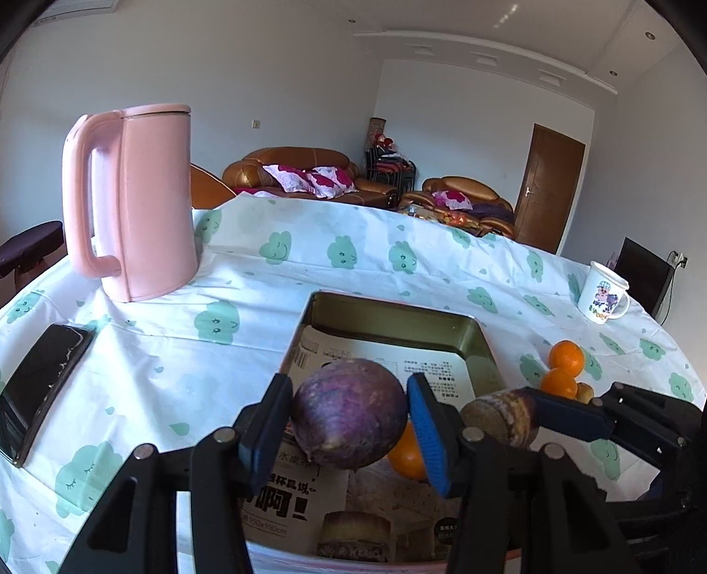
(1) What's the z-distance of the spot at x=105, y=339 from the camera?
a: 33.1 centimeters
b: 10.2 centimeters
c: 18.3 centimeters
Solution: c
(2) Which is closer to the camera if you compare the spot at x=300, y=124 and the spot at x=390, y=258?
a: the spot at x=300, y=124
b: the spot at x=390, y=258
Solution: b
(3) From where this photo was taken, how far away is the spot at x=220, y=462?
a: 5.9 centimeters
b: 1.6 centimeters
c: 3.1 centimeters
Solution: a
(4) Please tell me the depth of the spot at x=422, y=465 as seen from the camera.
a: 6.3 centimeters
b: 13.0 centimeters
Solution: b
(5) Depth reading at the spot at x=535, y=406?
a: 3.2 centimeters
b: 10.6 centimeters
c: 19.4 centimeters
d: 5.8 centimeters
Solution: b
